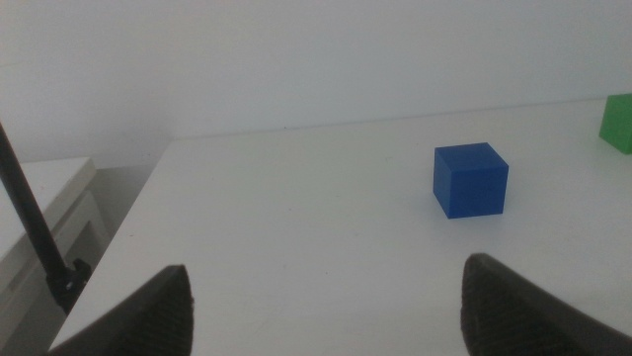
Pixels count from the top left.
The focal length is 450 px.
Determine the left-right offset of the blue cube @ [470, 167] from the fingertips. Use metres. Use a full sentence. The sideways correction needed to align the end effector with the blue cube @ [470, 167] is 0.128 metres to the right.
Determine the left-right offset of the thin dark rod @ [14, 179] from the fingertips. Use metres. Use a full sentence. The sideways correction needed to align the end effector with the thin dark rod @ [14, 179] is 0.275 metres to the left.
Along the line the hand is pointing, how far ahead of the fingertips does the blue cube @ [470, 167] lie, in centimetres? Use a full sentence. Measured along the approach axis, the fingertips are short of the blue cube @ [470, 167] by 25.6 centimetres.
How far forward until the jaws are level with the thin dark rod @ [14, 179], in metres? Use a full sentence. Only counting the approach direction, the thin dark rod @ [14, 179] is forward of the fingertip plane by 0.279 metres.
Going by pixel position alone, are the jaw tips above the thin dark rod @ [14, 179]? No.
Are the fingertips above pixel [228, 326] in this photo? Yes.
